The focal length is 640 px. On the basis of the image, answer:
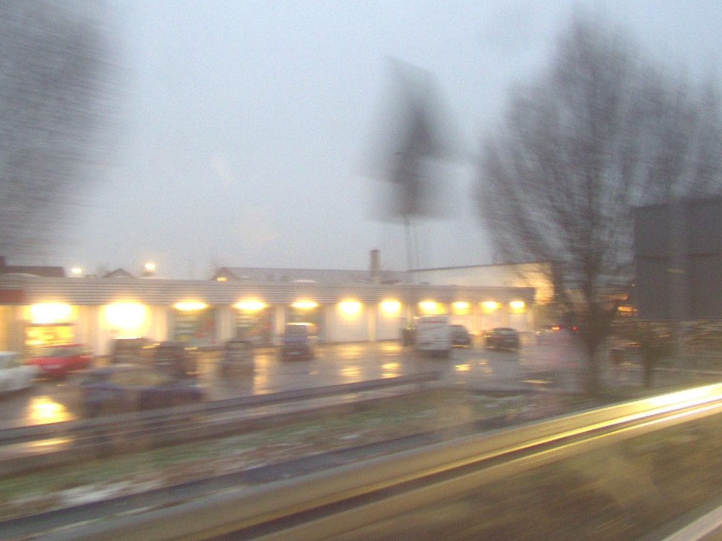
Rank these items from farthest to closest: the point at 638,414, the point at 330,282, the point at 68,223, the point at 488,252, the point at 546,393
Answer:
the point at 330,282, the point at 546,393, the point at 638,414, the point at 488,252, the point at 68,223

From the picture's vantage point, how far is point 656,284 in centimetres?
1066

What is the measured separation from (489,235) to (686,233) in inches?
161

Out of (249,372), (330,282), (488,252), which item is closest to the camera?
(488,252)

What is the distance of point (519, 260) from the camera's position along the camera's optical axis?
13271 mm

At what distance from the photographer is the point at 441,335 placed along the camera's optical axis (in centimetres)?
3714

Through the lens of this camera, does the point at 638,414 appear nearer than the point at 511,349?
Yes

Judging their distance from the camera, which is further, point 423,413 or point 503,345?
point 503,345

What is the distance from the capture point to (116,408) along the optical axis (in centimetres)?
1505

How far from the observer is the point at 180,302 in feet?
136

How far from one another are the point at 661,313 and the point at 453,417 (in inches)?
350

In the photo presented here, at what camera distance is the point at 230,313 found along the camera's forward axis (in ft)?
146

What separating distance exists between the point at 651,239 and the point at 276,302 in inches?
1523

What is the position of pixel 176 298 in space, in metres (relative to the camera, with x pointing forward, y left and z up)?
(41.37, 12.25, -1.76)

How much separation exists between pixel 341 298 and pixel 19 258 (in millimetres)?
46731

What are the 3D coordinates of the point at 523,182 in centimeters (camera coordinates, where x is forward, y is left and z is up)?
(1229, -290, 153)

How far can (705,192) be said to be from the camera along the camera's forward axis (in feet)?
38.2

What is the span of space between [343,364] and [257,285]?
53.4 ft

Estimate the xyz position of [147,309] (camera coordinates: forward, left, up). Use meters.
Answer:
(40.47, 13.89, -2.47)

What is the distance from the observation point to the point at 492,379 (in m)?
25.7

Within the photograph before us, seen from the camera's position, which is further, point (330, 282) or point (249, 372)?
point (330, 282)

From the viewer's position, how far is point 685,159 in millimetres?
11570

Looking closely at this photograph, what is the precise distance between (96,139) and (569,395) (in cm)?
1994
